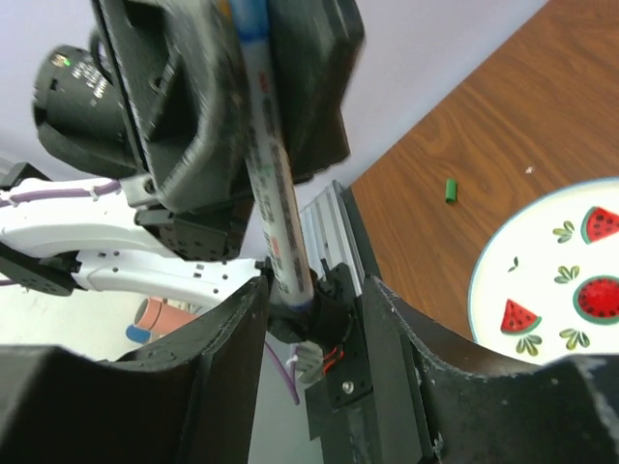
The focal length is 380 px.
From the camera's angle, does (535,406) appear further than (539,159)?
No

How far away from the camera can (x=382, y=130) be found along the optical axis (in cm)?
64.1

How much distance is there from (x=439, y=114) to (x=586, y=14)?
0.658 ft

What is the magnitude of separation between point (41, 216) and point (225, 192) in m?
0.294

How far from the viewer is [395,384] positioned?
0.282 ft

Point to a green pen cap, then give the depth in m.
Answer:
[450,189], 0.478 m

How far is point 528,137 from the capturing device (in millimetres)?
433

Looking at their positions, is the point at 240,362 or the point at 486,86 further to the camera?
the point at 486,86

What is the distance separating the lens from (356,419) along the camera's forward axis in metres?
0.431

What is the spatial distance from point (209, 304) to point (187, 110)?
1.149 feet

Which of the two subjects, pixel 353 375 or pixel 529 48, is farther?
pixel 529 48

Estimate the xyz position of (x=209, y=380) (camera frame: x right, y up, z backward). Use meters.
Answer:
(-0.021, -0.027, -0.072)

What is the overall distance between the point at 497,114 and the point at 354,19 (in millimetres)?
501

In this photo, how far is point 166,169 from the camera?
0.118 metres

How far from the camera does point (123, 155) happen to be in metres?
0.203

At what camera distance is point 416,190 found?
0.538 m

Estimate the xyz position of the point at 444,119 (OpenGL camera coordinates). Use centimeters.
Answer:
(18.8, 17.6, -56.1)

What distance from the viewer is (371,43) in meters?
0.546
